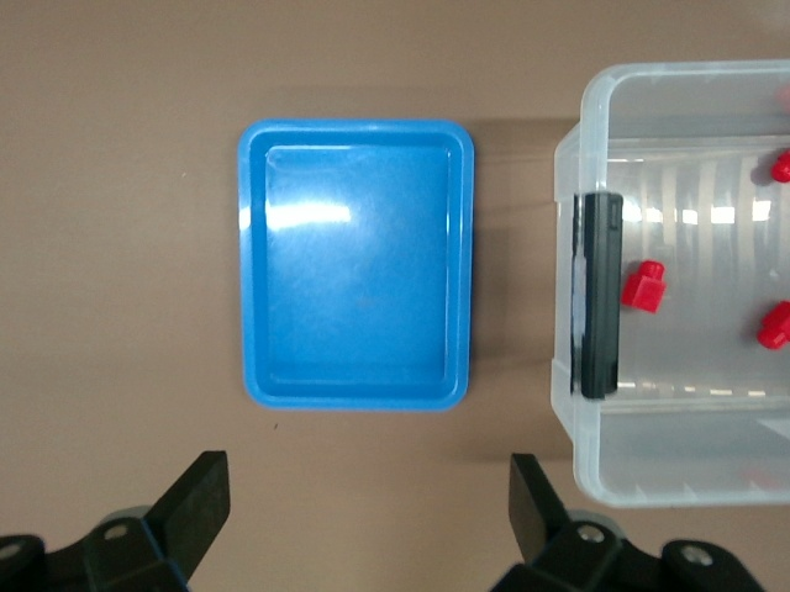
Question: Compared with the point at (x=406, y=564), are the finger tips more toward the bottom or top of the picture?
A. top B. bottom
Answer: A

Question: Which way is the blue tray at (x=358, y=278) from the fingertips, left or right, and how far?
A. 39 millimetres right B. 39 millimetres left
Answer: B

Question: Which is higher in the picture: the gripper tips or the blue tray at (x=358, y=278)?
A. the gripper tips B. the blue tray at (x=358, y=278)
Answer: B

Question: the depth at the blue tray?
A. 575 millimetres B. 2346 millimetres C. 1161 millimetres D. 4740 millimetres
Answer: A

